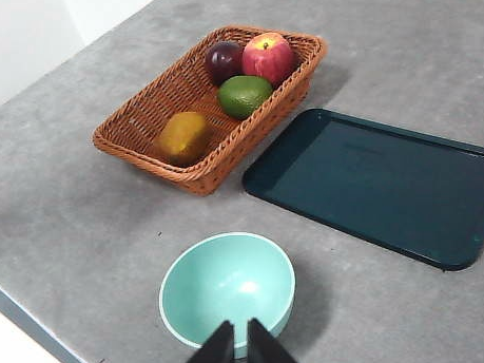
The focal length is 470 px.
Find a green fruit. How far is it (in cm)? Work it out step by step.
Location: (243, 95)
Edge pixels: (224, 110), (259, 77)
Apparent span = √((259 − 224)² + (110 − 77)²) = 48 px
Real span ≈ 6.2 cm
Depth = focal length × real span ÷ apparent span = 470 × 6.2 ÷ 48 = 60.7 cm
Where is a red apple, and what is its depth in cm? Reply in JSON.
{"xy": [271, 56], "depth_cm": 60.8}
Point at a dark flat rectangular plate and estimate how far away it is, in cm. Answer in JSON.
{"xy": [383, 186], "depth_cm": 51.4}
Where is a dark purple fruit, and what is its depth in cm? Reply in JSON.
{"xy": [225, 61], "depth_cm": 64.7}
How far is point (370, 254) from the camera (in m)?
0.464
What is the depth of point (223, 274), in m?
0.453
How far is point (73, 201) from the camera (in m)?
0.623
